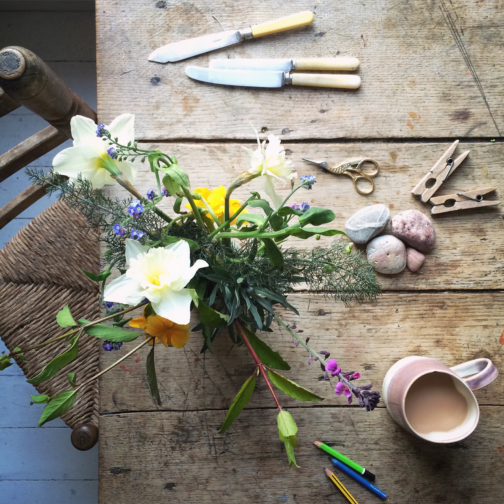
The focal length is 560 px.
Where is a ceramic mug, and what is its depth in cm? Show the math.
Position in the image: (461, 382)
Edge pixels: (383, 392), (496, 377)
Apparent size = √((496 - 383)² + (392 - 377)²) = 114 px
Actual size ≈ 12.5 cm
Distance from the camera = focal length · actual size / apparent size = 560 · 12.5 / 114 = 61.4 cm
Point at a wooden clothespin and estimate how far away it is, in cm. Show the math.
Position in the image: (461, 201)
Edge pixels: (430, 209), (500, 201)
Apparent size = √((500 - 430)² + (209 - 201)²) = 70 px
Actual size ≈ 8.5 cm
Distance from the camera = focal length · actual size / apparent size = 560 · 8.5 / 70 = 68.0 cm
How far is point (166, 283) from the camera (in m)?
0.46
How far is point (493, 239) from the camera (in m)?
0.69
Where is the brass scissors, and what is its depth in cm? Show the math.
Position in the image: (351, 171)
Edge pixels: (303, 158), (374, 176)
Apparent size = √((374 - 303)² + (176 - 158)²) = 73 px
Actual size ≈ 8.9 cm
Distance from the camera = focal length · actual size / apparent size = 560 · 8.9 / 73 = 68.3 cm
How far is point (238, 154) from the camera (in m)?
0.69
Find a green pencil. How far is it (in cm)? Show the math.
Position in the image: (346, 460)
Edge pixels: (313, 441), (374, 479)
Apparent size = √((374 - 313)² + (479 - 441)²) = 72 px
Actual size ≈ 8.4 cm
Distance from the camera = focal length · actual size / apparent size = 560 · 8.4 / 72 = 65.3 cm
